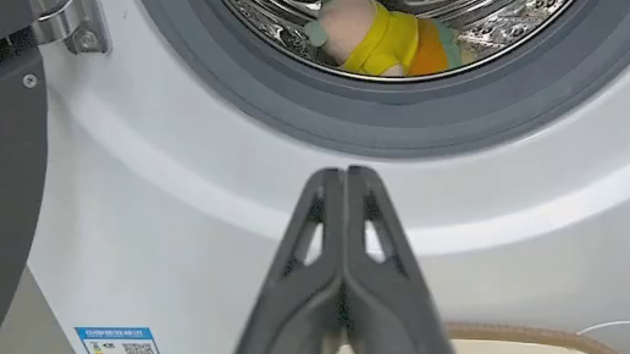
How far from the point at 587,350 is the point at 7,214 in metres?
0.434

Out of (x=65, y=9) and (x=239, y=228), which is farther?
(x=239, y=228)

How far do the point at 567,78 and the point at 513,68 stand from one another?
58 millimetres

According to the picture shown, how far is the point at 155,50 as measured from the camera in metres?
0.389

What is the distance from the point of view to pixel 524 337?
494 mm

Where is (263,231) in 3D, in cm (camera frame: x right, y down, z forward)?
(-4.0, 4.1, 46.1)

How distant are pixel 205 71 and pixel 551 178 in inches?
10.06

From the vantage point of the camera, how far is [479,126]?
405 mm

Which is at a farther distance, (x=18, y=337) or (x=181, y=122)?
(x=18, y=337)

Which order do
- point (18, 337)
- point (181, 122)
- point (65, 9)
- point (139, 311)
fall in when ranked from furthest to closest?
1. point (18, 337)
2. point (139, 311)
3. point (181, 122)
4. point (65, 9)

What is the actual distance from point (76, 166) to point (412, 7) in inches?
18.87

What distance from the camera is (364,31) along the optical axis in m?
0.543

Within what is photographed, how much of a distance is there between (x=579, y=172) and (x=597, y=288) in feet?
0.377

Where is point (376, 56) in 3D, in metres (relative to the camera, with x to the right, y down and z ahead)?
(0.055, -0.109, 0.539)

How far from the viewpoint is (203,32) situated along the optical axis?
1.234ft

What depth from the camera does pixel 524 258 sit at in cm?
45.5

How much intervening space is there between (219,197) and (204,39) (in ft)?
0.419

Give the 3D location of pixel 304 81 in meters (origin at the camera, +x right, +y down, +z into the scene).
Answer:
(-0.009, -0.075, 0.468)

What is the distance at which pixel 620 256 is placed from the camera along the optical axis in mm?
449

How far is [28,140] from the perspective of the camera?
346 millimetres

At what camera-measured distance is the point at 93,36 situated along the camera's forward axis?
0.378m

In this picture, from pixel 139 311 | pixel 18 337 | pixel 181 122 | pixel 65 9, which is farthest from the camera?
pixel 18 337

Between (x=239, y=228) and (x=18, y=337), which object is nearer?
(x=239, y=228)
